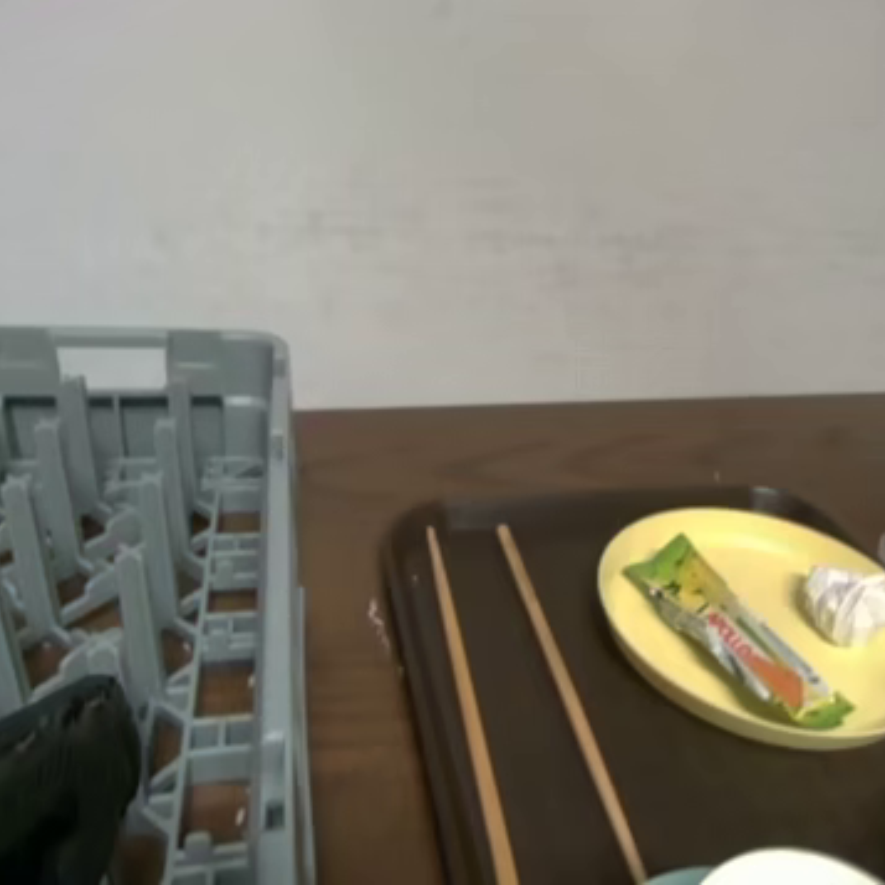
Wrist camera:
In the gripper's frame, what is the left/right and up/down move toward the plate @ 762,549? right by 15.5 centimetres, down by 21.3 centimetres
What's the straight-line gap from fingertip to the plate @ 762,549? 44.3 centimetres
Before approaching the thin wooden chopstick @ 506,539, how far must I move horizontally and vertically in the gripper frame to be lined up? left by 0.6 centimetres, down by 19.7 centimetres
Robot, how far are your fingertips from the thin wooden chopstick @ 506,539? 39.5 centimetres
